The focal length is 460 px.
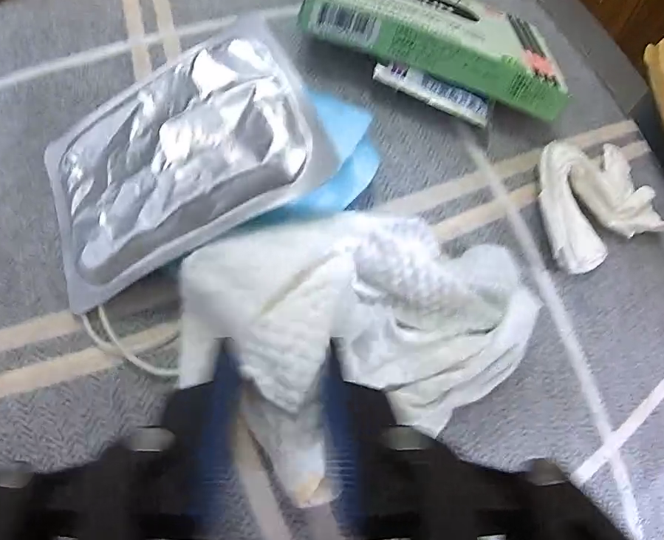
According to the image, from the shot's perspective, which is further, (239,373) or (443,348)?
(443,348)

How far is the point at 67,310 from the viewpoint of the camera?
0.129 meters

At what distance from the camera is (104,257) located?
12.3 centimetres

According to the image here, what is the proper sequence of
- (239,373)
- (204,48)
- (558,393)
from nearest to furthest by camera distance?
(239,373)
(204,48)
(558,393)

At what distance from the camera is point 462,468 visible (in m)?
0.074

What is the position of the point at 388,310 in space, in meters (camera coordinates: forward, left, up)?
(0.137, -0.017, -0.012)

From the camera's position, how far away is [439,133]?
190mm

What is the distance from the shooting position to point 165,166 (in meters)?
0.121

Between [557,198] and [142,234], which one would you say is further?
[557,198]

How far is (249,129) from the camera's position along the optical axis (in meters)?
0.120

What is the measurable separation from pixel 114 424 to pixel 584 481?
171 millimetres

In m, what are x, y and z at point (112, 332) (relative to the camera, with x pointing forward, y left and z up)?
(0.130, 0.068, -0.020)

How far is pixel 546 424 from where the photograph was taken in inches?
5.97

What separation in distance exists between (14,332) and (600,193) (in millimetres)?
243

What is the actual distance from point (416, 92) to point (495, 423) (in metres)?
0.134

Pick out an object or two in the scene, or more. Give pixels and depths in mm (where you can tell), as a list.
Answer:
- big crumpled white tissue (358, 308): 123 mm
- green box (432, 27): 170 mm
- silver foil tray (181, 146): 121 mm
- small white tissue (565, 211): 174 mm
- blue mask (342, 169)

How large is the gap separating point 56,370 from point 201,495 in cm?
8.4

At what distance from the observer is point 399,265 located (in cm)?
13.2
